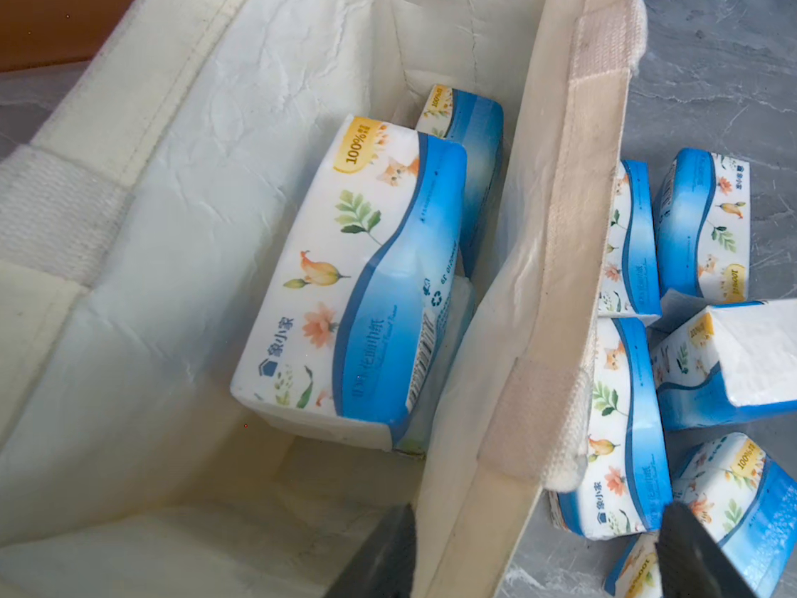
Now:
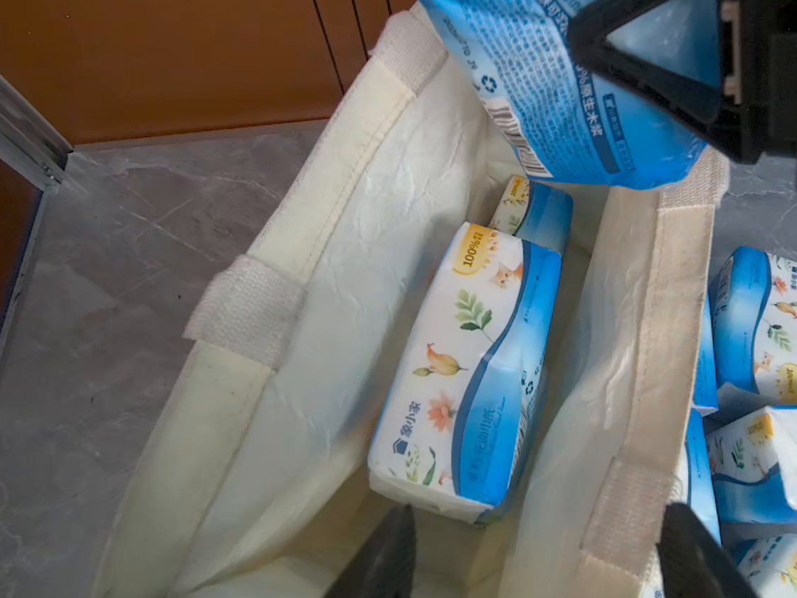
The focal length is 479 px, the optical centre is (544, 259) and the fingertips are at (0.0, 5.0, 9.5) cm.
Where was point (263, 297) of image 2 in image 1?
[61, 198]
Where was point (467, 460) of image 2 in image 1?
[351, 376]
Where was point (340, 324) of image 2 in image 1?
[190, 235]
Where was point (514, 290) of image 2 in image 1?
[408, 188]
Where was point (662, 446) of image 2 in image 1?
[568, 339]
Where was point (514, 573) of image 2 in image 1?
[421, 495]
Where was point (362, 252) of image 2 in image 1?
[218, 153]
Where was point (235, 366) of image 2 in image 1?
[22, 282]
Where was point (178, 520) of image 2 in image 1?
out of view
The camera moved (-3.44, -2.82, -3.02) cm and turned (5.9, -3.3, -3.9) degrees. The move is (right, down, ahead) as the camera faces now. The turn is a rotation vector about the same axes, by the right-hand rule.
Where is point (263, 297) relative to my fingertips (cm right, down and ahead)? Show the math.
Match in image 1: (61, 198)
Lens distortion: small
With the camera's turn undone = (61, 198) rotated by (-5.9, 3.3, 3.9) degrees = (121, 220)
Disparity in x = 121 - 263 = -142 px
Pixels from centre = 121 - 544 = -423 px
Depth = (focal length × move right - pixels from centre × move ahead) / disparity = (479 × (-3.44) - (-423) × (-3.02)) / (-142) = (-1647.76 - 1277.46) / (-142) = -2925.22 / (-142) = 20.6 cm
Right of the camera ≈ -12.0 cm
Down from the camera ≈ 1.5 cm
Offset = (right, down, depth) - fingertips = (-12.0, 1.5, 20.6) - (0.0, 5.0, 9.5) = (-12.0, -3.5, 11.1) cm
If I closed now, would that point be between the fingertips? no
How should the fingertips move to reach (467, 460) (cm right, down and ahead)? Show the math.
Match in image 1: (351, 376)
Lens distortion: small
With the camera's turn undone = (351, 376) rotated by (-5.9, 3.3, 3.9) degrees = (368, 414)
Disparity in x = 368 - 467 = -99 px
Pixels from centre = 368 - 544 = -176 px
Depth = (focal length × move right - pixels from centre × move ahead) / disparity = (479 × (-3.44) - (-176) × (-3.02)) / (-99) = (-1647.76 - 531.52) / (-99) = -2179.28 / (-99) = 22.0 cm
Right of the camera ≈ -3.5 cm
Down from the camera ≈ 8.6 cm
Offset = (right, down, depth) - fingertips = (-3.5, 8.6, 22.0) - (0.0, 5.0, 9.5) = (-3.5, 3.6, 12.5) cm
If I closed now, would that point be between the fingertips? no
